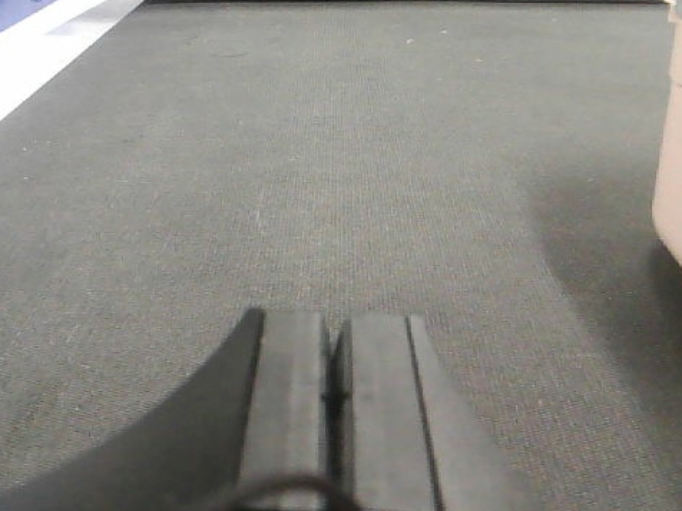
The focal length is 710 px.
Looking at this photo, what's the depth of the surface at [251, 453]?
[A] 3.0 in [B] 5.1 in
A
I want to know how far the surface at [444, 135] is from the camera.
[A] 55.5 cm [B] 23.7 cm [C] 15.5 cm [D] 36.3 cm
A
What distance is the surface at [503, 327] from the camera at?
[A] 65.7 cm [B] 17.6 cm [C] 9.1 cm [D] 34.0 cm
D
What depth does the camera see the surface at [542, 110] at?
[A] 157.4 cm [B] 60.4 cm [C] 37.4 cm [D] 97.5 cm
B
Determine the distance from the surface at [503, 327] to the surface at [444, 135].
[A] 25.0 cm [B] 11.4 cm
A
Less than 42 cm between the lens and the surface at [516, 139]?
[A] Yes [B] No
B
